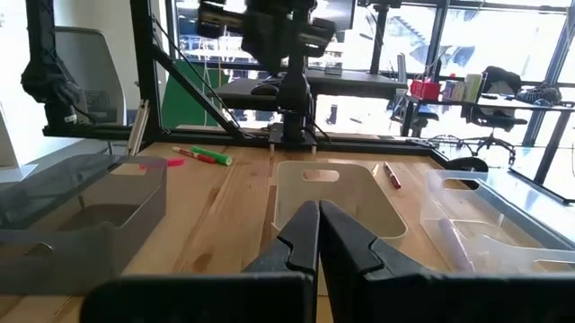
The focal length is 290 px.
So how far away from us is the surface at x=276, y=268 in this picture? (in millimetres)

60 millimetres

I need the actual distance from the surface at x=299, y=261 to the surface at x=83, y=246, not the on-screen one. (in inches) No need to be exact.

11 inches

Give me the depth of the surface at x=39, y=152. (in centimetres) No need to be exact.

268 centimetres

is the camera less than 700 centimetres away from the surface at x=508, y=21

Yes

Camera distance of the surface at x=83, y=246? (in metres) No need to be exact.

0.27 metres

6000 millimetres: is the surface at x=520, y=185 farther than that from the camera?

No

